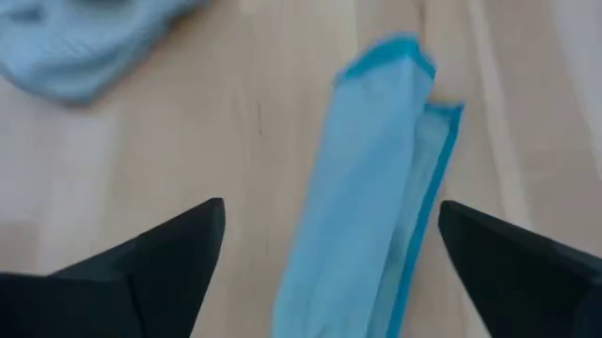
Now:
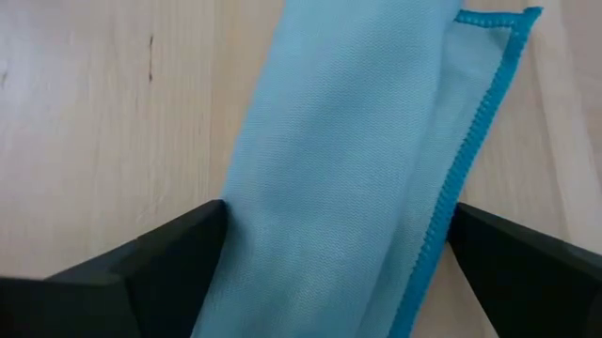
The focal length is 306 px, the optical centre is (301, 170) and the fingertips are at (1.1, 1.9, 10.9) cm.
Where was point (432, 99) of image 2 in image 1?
[410, 163]
